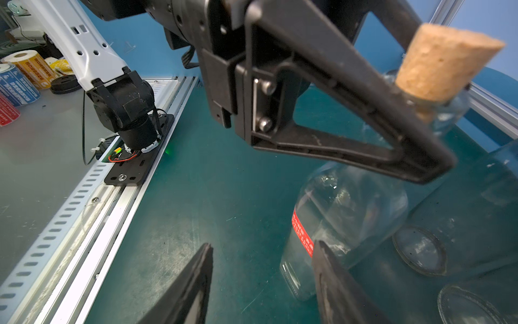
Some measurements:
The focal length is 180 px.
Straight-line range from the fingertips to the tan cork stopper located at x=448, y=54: 11 cm.
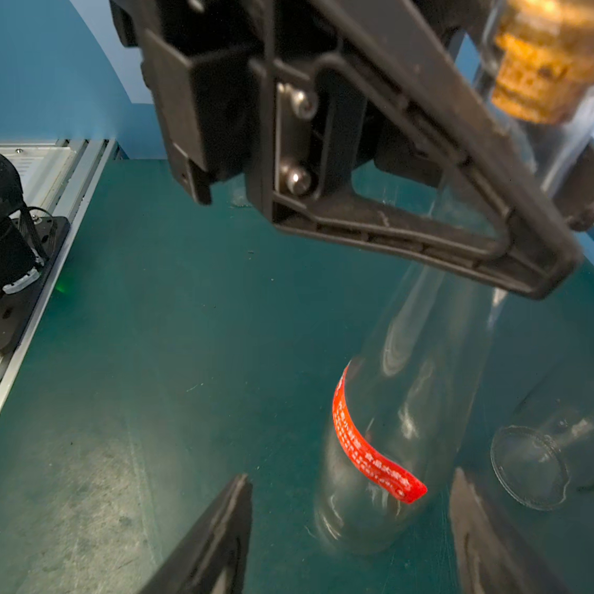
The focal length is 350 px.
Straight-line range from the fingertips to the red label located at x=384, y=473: 9 cm.
